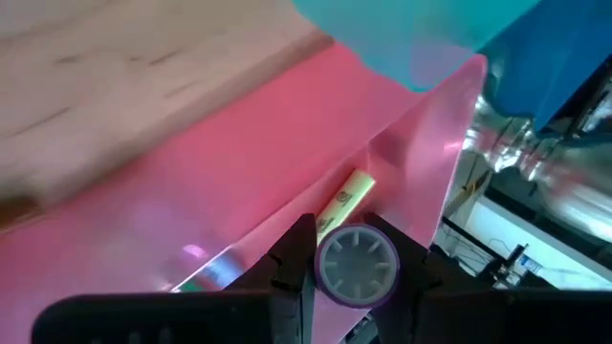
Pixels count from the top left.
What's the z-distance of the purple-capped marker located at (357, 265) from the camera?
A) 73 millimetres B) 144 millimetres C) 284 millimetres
A
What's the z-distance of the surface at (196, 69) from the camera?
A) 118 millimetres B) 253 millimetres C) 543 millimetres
A
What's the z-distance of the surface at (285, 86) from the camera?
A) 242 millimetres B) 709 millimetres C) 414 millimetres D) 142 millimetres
D
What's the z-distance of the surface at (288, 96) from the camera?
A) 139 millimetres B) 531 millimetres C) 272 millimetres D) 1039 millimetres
A
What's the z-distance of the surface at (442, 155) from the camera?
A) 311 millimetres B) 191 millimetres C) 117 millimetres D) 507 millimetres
B
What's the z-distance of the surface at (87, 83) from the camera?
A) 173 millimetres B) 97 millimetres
B
